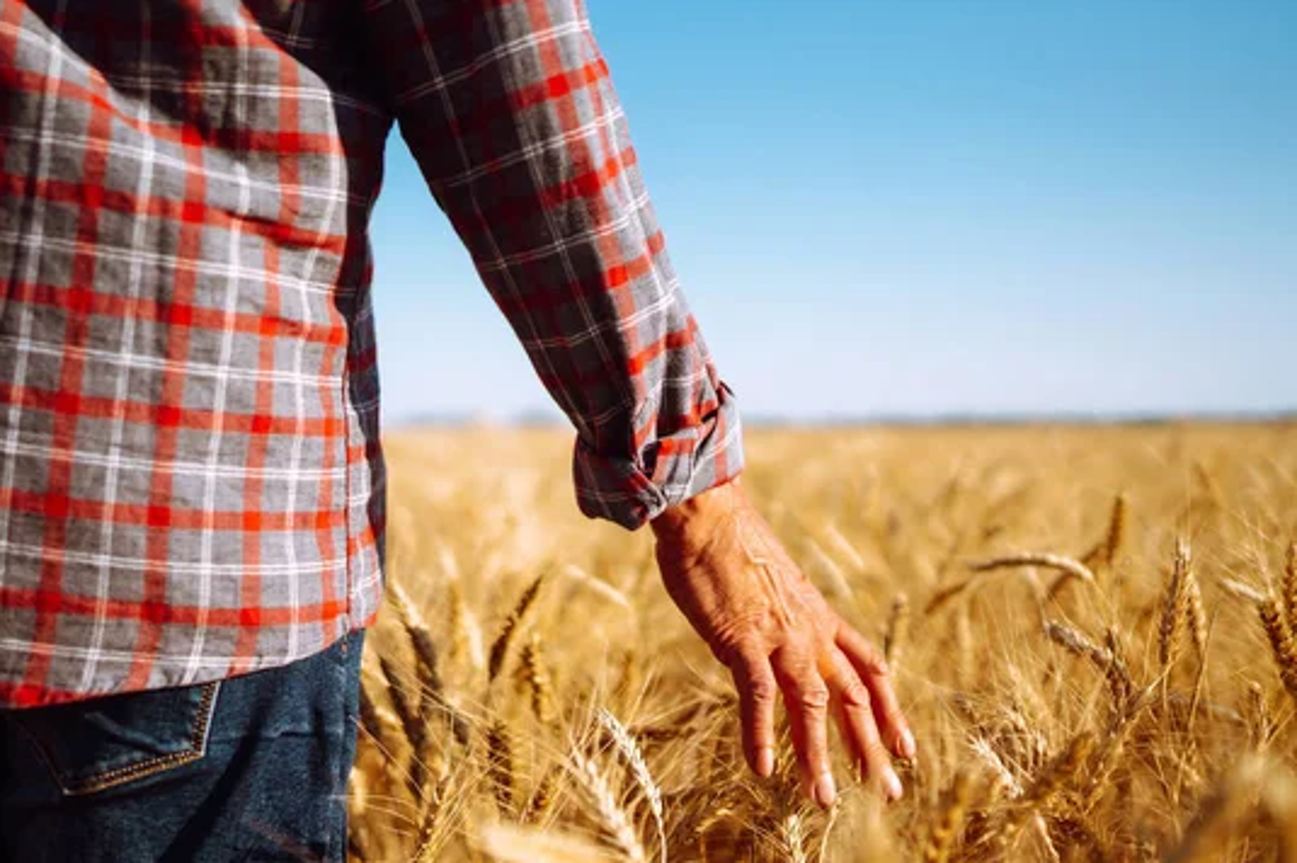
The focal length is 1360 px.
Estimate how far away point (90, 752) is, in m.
0.785
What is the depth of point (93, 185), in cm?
74.5
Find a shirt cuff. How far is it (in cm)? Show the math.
Position in the image: (660, 469)
Edges: (580, 503), (740, 432)
Size in pixels = √((740 − 580)² + (503 − 432)²) = 175 px
True size ≈ 11.3 cm
Depth = focal length × true size ÷ size in pixels = 1360 × 11.3 ÷ 175 = 87.8 cm
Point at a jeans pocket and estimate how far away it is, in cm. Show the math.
Position in the image: (120, 735)
Edges: (35, 750), (209, 721)
Size in pixels = √((209 − 35)² + (750 − 721)²) = 176 px
True size ≈ 10.2 cm
Depth = focal length × true size ÷ size in pixels = 1360 × 10.2 ÷ 176 = 78.8 cm
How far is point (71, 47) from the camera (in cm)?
76.9
